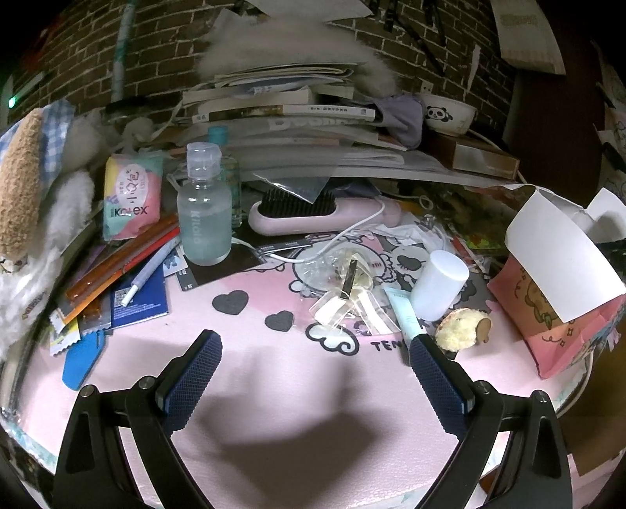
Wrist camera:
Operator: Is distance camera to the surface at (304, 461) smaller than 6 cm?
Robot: No.
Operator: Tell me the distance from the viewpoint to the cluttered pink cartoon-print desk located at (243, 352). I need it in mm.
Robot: Roughly 150 mm.
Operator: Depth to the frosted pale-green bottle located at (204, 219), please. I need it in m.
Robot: Roughly 0.174 m.
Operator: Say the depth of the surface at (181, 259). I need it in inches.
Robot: Roughly 8.1 in.
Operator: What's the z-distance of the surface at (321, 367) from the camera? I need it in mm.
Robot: Roughly 150 mm.
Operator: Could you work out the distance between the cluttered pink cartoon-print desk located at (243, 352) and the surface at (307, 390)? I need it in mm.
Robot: Roughly 49 mm.
